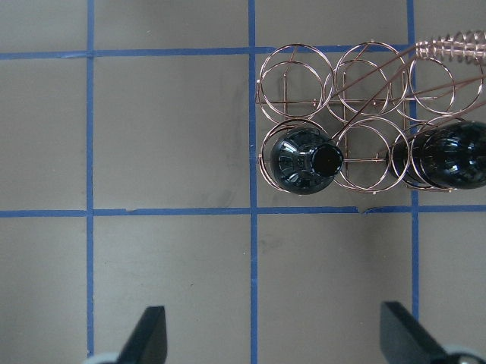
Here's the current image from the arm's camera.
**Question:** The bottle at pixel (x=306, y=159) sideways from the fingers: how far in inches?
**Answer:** right: 1.4

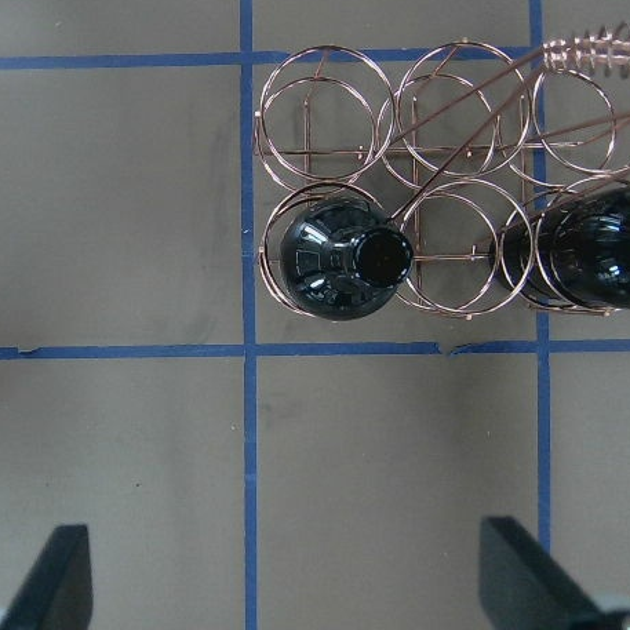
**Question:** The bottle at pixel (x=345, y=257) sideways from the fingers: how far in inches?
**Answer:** right: 1.4

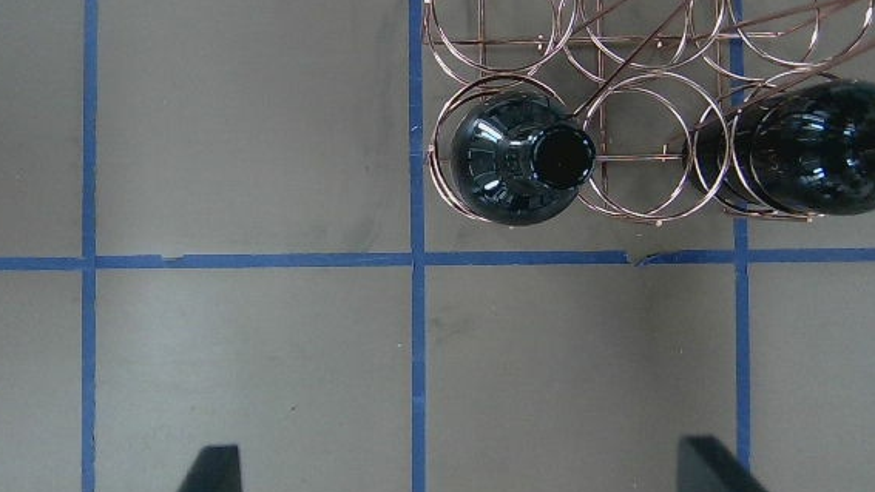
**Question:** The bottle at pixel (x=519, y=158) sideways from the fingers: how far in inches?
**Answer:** right: 1.5

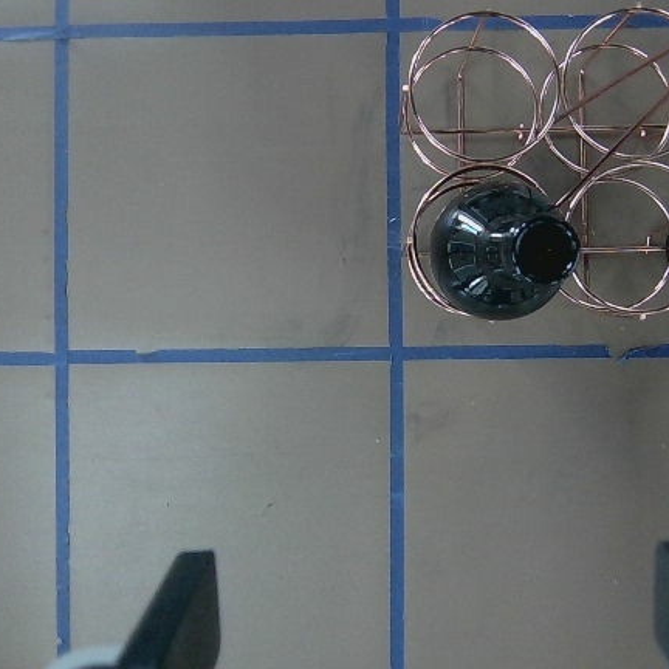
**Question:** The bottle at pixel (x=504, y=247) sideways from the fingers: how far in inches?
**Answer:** right: 1.4

